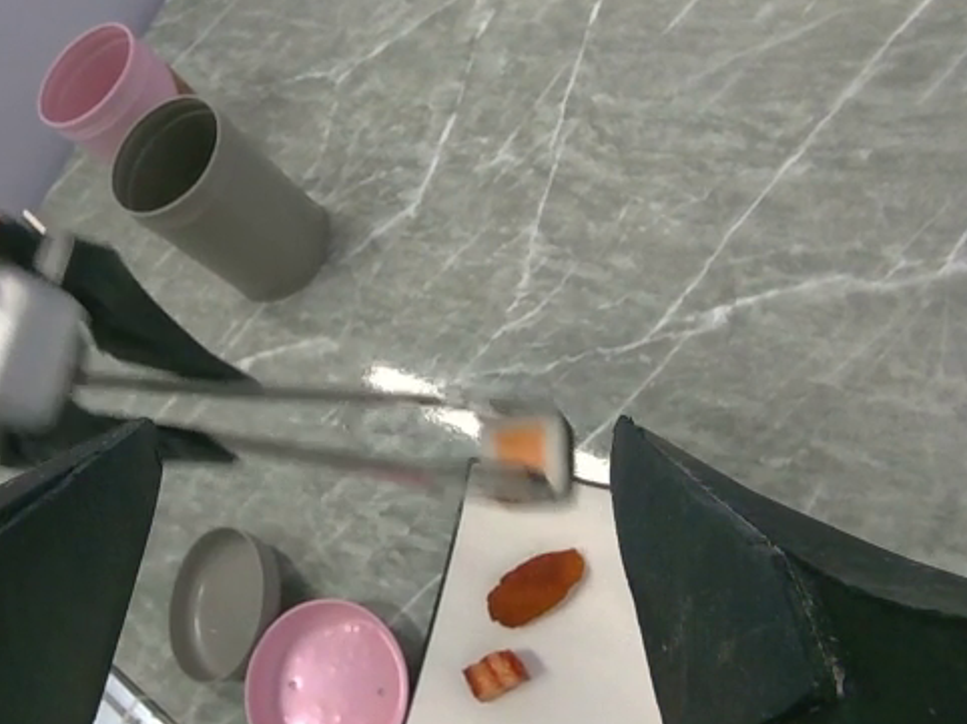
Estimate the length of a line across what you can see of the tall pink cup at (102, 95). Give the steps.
Physical size: about 10.4 cm
Edges: (63, 135), (149, 49)
Apparent size = sqrt((149 - 63)^2 + (135 - 49)^2) = 122 px
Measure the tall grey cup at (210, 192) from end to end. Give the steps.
Physical size: about 18.2 cm
Edges: (133, 131), (314, 275)
Apparent size = sqrt((314 - 133)^2 + (275 - 131)^2) = 231 px
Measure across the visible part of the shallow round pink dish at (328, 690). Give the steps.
Physical size: about 11.1 cm
Edges: (245, 691), (408, 691)
Apparent size = 408 - 245 = 163 px
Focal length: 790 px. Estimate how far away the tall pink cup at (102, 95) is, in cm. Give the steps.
Depth = focal length * physical size / apparent size = 790 * 10.4 / 122 = 67.3 cm
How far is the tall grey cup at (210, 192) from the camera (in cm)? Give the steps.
Depth = focal length * physical size / apparent size = 790 * 18.2 / 231 = 62.2 cm
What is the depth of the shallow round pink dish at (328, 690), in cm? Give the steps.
Depth = focal length * physical size / apparent size = 790 * 11.1 / 163 = 53.8 cm
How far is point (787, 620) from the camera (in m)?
0.08
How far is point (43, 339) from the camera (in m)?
0.23
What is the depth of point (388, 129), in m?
0.71
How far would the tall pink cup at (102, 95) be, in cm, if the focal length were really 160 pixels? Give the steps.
Depth = focal length * physical size / apparent size = 160 * 10.4 / 122 = 13.6 cm
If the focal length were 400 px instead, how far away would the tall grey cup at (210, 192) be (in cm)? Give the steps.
Depth = focal length * physical size / apparent size = 400 * 18.2 / 231 = 31.5 cm
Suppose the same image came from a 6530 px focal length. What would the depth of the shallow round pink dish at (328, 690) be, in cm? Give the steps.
Depth = focal length * physical size / apparent size = 6530 * 11.1 / 163 = 444.7 cm
